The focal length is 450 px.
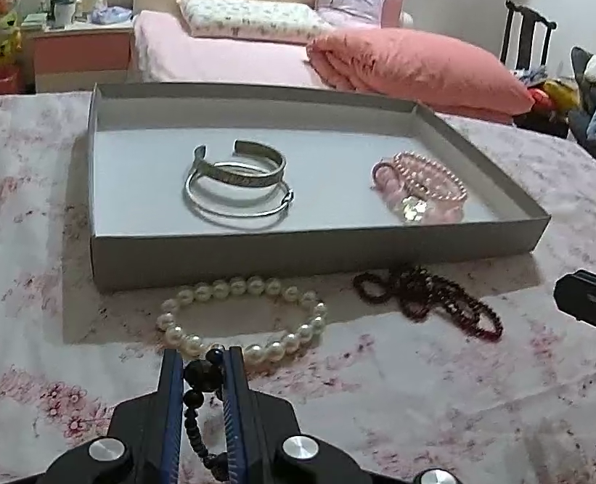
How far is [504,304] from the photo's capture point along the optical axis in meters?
0.28

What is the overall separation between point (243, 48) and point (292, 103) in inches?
55.80

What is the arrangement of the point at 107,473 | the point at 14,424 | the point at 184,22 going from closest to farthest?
the point at 107,473, the point at 14,424, the point at 184,22

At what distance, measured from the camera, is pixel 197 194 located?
28.9 centimetres

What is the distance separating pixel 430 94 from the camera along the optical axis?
1.32m

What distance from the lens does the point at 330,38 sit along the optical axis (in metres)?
1.50

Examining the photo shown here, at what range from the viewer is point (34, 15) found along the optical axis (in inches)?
63.63

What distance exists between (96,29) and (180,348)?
1896 mm

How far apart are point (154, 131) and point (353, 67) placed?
3.885 feet

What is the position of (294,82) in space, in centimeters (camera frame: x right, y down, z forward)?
(0.3, -54.2, 146.8)

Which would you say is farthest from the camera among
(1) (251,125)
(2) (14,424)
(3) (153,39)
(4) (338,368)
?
(3) (153,39)

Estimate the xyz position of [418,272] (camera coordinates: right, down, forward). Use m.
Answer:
(0.074, 0.018, 0.266)

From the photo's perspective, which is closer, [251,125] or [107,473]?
[107,473]

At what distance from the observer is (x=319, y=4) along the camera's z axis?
2.12 metres

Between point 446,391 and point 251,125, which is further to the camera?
point 251,125

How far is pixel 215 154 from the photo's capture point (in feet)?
1.10

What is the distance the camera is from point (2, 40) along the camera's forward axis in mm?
1548

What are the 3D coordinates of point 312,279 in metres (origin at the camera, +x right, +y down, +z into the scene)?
(0.008, 0.020, 0.251)

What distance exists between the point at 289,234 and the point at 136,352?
0.09 metres

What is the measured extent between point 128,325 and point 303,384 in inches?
3.39

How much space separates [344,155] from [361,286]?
0.16m

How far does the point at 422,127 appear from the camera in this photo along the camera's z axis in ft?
1.49

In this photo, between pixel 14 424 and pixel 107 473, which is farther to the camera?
pixel 14 424
